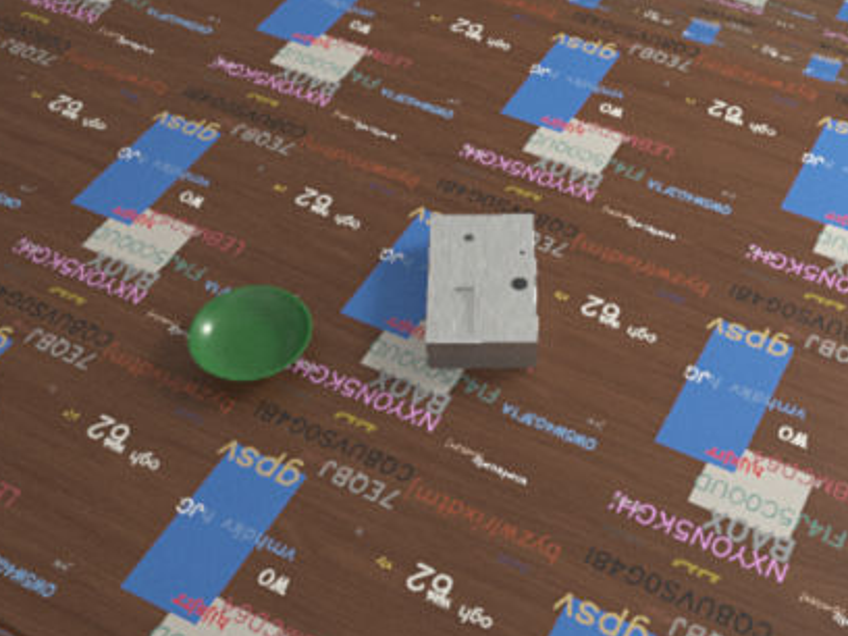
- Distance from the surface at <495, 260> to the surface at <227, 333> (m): 0.25
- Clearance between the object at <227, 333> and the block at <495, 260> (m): 0.10
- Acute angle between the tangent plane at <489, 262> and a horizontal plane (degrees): 0
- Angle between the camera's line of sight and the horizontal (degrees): 49
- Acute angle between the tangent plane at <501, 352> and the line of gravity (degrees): 1
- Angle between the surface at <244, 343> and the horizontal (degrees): 0
